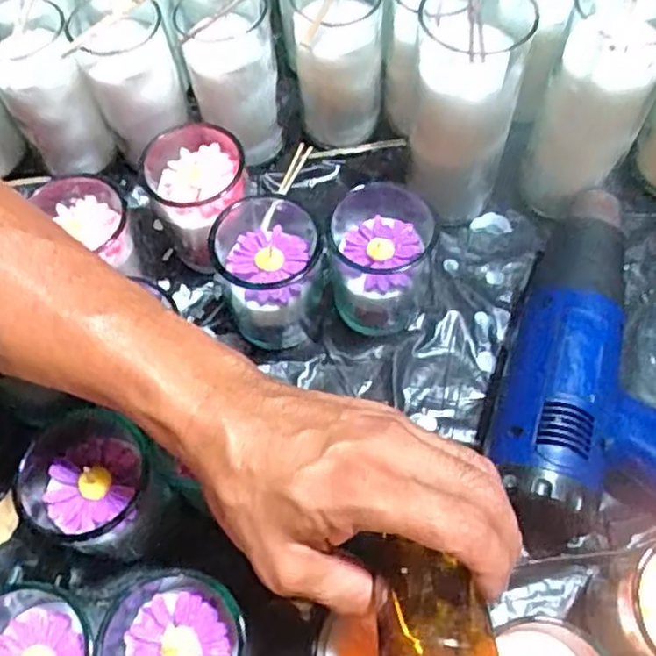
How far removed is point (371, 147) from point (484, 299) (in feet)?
0.536

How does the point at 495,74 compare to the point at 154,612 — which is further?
the point at 495,74

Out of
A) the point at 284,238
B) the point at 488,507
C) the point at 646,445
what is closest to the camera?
the point at 488,507

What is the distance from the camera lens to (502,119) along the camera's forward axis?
46.5 centimetres

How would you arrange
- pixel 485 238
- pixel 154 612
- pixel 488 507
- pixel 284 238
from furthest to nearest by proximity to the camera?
pixel 485 238 > pixel 284 238 > pixel 154 612 > pixel 488 507

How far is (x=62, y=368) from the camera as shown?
306 mm

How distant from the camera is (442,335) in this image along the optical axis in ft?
1.650

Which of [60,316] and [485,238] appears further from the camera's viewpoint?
[485,238]

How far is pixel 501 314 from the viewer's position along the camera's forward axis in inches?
20.01

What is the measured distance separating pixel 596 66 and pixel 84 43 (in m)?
0.344

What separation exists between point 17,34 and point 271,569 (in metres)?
0.414

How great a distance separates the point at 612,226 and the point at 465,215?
0.114 metres

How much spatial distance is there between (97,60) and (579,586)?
0.469m

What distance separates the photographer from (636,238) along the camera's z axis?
552 millimetres

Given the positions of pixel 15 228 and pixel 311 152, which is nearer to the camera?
pixel 15 228

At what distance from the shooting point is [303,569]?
28.3 cm

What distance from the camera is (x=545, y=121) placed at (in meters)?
0.507

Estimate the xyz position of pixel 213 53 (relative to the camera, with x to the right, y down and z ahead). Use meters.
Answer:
(-0.082, -0.196, 0.489)

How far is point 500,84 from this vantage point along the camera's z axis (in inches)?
16.97

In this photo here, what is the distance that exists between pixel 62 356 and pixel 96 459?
0.387ft

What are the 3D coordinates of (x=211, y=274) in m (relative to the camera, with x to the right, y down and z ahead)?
(-0.090, -0.041, 0.532)

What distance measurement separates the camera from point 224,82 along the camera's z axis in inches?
19.60

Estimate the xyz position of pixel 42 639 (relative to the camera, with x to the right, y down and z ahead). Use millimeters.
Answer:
(-149, 163, 359)
